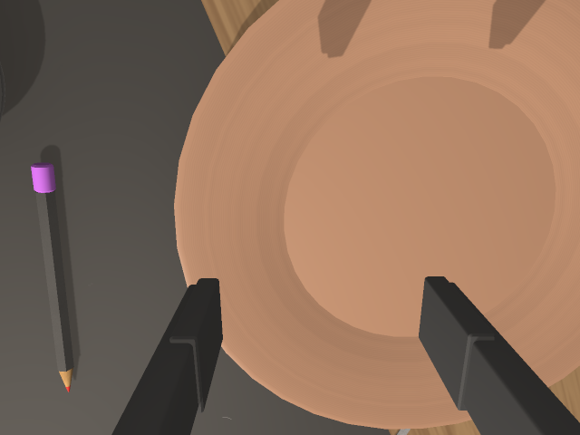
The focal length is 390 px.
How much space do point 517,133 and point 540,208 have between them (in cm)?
4.5

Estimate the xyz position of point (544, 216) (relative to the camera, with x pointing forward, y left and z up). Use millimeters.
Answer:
(211, -138, 1)

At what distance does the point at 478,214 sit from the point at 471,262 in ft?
0.093

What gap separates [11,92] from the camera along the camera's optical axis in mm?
190

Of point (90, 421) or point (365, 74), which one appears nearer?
point (365, 74)

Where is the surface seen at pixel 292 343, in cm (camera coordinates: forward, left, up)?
(22.2, -0.1, -7.2)

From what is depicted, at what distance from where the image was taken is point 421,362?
232mm

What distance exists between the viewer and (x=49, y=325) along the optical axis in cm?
22.9

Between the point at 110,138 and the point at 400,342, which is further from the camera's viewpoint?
the point at 400,342

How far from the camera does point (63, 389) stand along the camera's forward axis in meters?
0.243

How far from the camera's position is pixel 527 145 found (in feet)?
0.652

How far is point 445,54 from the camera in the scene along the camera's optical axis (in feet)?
0.597

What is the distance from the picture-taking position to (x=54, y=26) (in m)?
0.181

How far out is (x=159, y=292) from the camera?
22.4cm

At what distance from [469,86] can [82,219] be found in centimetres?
21.1

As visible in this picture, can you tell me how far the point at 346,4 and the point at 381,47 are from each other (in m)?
0.025
